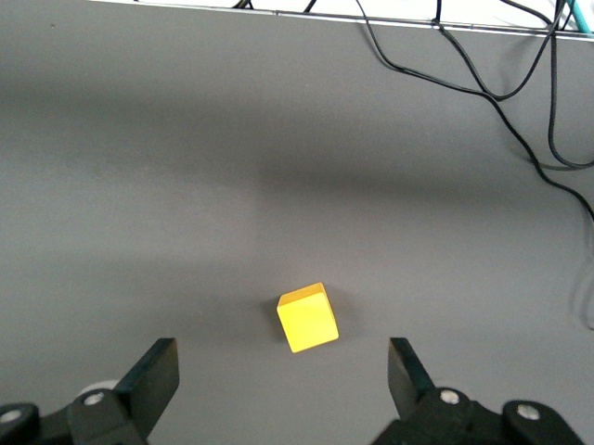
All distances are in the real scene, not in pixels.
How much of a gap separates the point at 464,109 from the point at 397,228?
15.1cm

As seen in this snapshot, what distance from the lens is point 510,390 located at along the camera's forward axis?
1.342ft

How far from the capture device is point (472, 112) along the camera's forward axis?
0.397m

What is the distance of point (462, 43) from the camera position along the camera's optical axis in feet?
1.292

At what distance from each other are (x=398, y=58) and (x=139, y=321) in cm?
41.9

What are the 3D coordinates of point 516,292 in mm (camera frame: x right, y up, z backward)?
(246, -78, -404)

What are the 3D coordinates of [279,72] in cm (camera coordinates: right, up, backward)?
(-2.2, 16.9, -39.9)

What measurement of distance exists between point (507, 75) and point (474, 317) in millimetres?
273

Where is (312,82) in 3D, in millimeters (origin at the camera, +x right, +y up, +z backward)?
(14, 158, -399)

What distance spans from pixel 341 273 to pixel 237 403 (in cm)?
19.5

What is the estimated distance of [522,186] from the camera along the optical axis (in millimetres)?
399

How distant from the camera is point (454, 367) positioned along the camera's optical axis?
1.342 ft

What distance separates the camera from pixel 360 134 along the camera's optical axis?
0.400m

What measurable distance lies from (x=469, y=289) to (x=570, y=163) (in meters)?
0.174

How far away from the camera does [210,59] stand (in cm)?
40.0

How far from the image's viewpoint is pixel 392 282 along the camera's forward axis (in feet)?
1.332

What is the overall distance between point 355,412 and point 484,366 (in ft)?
0.512

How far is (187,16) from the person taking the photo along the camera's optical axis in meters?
0.398
